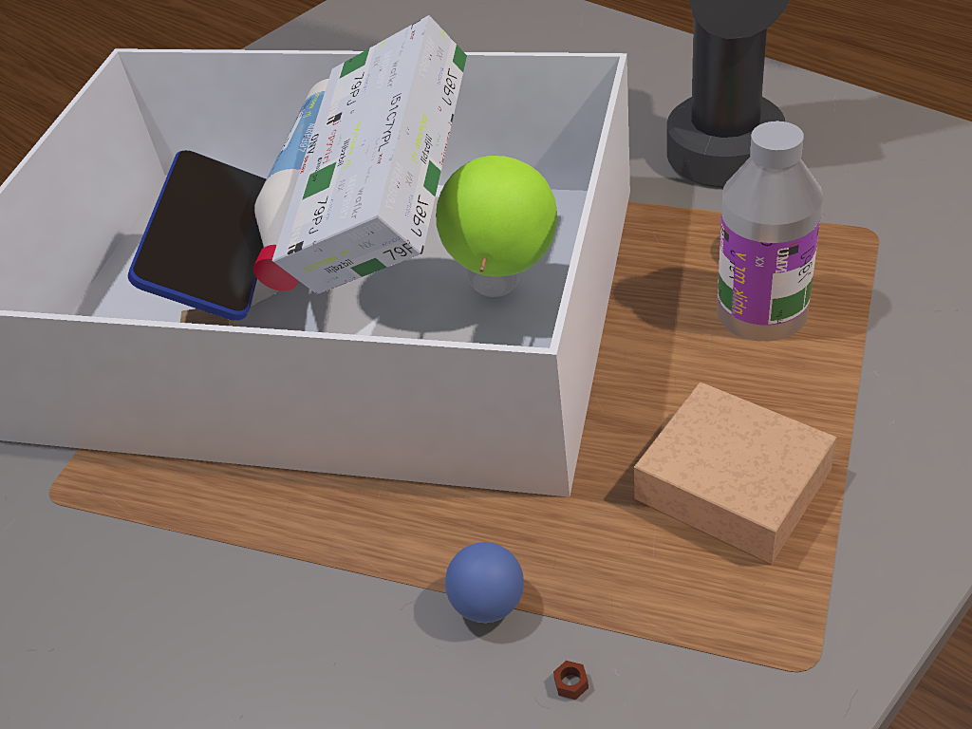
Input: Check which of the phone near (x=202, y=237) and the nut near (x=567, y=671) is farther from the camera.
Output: Comparing the phone near (x=202, y=237) with the nut near (x=567, y=671), the object at greater depth is the phone.
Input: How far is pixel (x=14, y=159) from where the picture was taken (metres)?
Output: Pixel (x=14, y=159) sits 2.240m from the camera.
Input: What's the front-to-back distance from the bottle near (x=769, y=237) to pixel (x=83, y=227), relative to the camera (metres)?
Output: Along the depth axis, pixel (x=83, y=227) lies beyond the bottle near (x=769, y=237) by 0.164m.
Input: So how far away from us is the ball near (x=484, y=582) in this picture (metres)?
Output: The ball near (x=484, y=582) sits 0.579m from the camera.
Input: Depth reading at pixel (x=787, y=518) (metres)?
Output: From the viewpoint of this photo, pixel (x=787, y=518) is 0.603m away.
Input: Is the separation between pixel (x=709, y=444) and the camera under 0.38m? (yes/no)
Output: no
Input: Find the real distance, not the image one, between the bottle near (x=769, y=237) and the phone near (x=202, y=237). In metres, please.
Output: The distance separating the bottle near (x=769, y=237) and the phone near (x=202, y=237) is roughly 0.365m.
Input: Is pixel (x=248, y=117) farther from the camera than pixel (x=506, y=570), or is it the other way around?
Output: Comparing pixel (x=248, y=117) with pixel (x=506, y=570), the object at greater depth is pixel (x=248, y=117).
